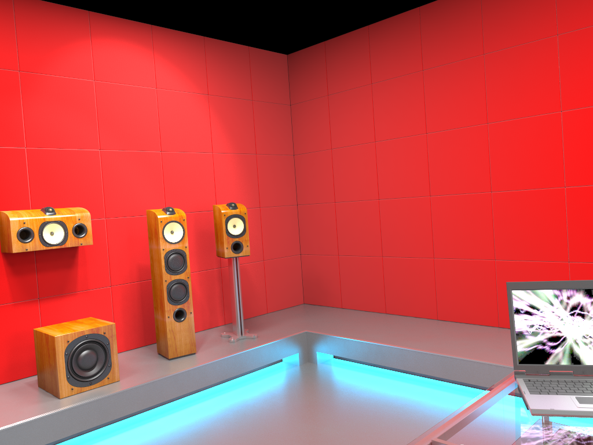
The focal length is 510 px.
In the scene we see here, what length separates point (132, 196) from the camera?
390 cm

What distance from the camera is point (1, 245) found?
128 inches

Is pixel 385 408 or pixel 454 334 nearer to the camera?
pixel 385 408

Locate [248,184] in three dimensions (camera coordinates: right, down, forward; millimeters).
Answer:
(-439, -349, 4721)

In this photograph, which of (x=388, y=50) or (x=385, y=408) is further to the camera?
(x=388, y=50)

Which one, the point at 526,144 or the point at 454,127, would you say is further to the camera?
the point at 454,127

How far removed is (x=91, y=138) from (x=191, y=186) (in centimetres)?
89

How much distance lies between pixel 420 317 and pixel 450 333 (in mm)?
537

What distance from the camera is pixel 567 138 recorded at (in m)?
3.37

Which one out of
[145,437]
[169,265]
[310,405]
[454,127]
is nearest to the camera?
[145,437]

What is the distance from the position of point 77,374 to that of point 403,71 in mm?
3252

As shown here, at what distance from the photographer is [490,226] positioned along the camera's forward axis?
378 cm

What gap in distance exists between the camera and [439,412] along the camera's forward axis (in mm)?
2980

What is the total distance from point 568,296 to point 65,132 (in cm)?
326

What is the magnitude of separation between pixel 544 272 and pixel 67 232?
10.5 feet

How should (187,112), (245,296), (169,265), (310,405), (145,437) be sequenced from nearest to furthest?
1. (145,437)
2. (310,405)
3. (169,265)
4. (187,112)
5. (245,296)

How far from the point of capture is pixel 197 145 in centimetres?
433

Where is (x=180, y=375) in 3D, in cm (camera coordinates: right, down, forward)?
(-73, 97, 326)

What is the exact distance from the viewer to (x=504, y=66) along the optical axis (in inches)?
143

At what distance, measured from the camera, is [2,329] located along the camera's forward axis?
326 cm

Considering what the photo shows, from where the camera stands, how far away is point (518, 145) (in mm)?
3596

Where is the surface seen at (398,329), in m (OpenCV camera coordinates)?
(0.78, 0.82, 3.92)

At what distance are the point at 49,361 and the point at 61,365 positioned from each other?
0.12 m
